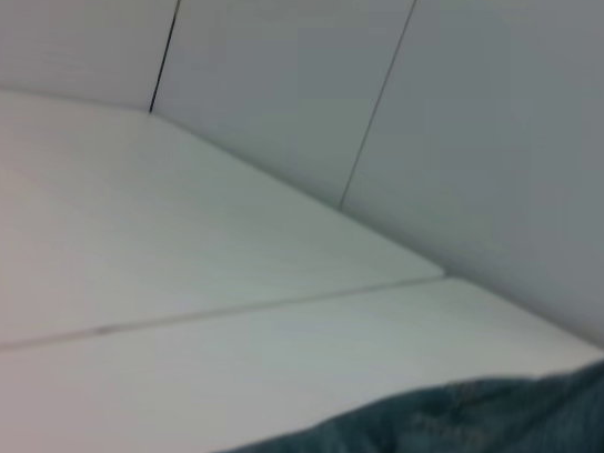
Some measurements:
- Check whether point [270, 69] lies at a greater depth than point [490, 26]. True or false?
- true
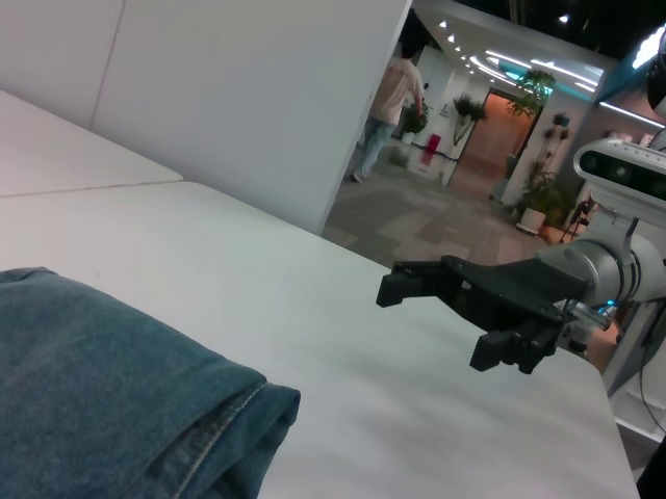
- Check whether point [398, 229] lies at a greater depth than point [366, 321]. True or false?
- true
